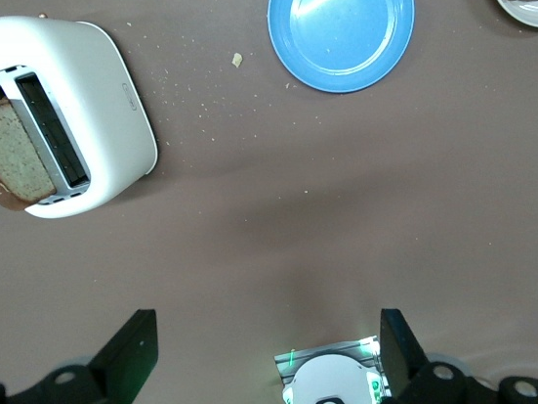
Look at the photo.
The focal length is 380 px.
Which direction in the camera image, right or left, would you advise sending the gripper so it ends up farther from the toaster?
=> right
With pixel x increasing to the right, is the toaster's x-coordinate minus the image centre's x negative or positive?
=> negative
